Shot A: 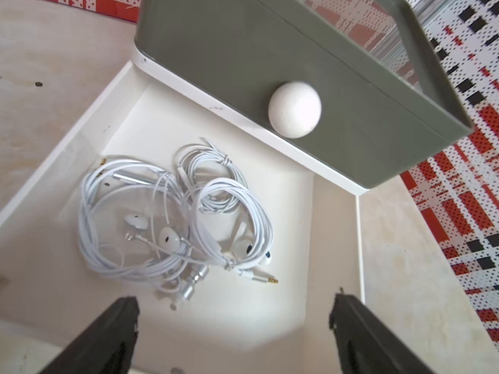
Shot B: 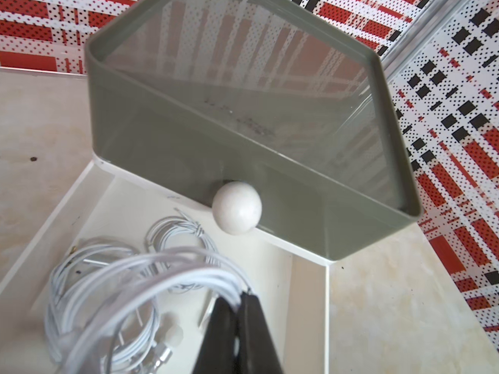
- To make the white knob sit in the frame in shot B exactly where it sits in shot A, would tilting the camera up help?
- no
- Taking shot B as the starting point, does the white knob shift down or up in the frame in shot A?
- up
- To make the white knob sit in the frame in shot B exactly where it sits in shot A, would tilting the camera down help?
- yes
